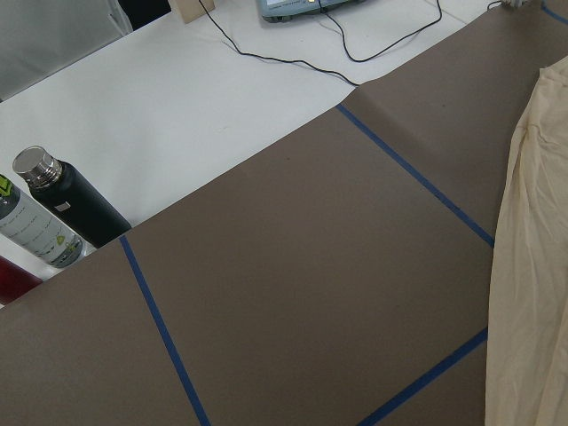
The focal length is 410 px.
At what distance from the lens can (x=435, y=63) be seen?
2.273 feet

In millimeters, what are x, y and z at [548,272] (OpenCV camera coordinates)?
(308, 66, 479)

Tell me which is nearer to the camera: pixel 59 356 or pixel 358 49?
pixel 59 356

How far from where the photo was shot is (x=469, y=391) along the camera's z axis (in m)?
0.432

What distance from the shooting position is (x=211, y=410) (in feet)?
1.544

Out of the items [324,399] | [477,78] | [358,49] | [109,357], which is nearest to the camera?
[324,399]

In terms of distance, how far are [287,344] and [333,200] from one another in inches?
8.33

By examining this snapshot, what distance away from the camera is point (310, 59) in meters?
0.919

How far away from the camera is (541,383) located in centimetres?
42.0

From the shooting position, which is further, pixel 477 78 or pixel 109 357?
pixel 477 78

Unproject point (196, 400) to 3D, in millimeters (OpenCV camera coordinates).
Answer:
(-102, 215, 479)

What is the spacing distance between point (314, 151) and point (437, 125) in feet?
0.621

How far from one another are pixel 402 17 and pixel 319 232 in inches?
25.38

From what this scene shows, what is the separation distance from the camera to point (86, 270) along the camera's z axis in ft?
1.981

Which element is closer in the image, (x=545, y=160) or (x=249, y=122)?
(x=545, y=160)

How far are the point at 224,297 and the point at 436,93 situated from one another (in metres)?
0.455

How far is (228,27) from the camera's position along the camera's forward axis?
3.419ft

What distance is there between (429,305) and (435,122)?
292mm

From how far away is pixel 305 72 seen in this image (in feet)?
2.957

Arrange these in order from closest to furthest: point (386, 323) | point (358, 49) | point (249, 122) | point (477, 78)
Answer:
1. point (386, 323)
2. point (477, 78)
3. point (249, 122)
4. point (358, 49)

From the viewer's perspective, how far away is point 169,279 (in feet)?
1.873

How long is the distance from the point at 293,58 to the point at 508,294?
684 millimetres

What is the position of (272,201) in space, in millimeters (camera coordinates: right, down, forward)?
(-17, -20, 607)
